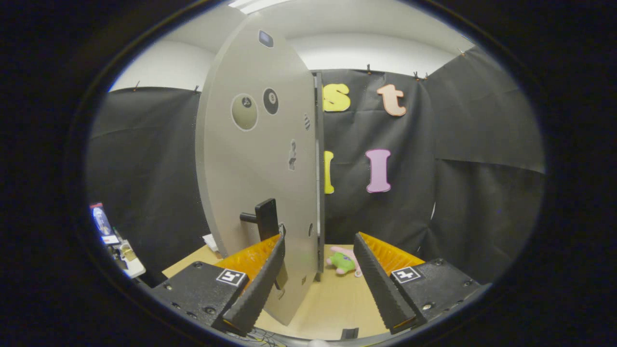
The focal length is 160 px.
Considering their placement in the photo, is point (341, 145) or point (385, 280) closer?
point (385, 280)

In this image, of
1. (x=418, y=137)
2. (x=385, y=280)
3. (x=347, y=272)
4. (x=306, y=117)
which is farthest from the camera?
(x=418, y=137)

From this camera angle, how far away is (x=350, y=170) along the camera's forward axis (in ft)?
3.182

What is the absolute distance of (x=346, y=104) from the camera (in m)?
0.918

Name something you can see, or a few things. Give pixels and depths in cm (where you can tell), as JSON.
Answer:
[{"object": "small pink-and-green plush toy", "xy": [344, 261], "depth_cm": 61.3}, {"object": "white shelf", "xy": [132, 265]}, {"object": "pale wooden counter", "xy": [337, 300]}, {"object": "swung-out shoe cabinet door", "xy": [260, 158]}, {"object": "black cloth wall", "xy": [458, 158]}]

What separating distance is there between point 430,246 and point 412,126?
974mm

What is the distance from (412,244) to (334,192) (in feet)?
2.590

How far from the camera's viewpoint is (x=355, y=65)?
869mm

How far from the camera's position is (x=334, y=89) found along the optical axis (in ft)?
3.013

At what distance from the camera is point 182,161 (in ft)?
2.942

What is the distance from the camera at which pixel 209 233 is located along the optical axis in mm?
1054

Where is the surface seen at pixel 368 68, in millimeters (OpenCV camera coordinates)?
(418, -930, 841)

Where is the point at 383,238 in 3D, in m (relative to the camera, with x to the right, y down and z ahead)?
(0.525, 0.539, 0.972)

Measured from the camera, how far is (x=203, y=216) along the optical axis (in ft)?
3.378

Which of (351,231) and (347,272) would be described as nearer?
(347,272)

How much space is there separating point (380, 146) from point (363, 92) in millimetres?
456

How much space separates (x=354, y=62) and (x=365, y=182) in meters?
1.077

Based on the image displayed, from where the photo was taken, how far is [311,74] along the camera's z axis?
392 millimetres
